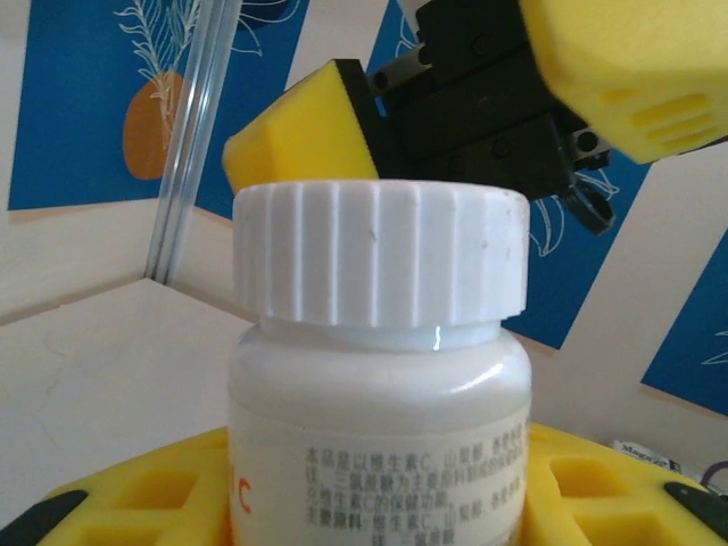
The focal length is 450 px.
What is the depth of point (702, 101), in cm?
6.6
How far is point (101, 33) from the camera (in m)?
0.50
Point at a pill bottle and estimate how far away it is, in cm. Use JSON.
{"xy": [381, 388], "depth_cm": 4.8}
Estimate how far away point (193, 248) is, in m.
0.76
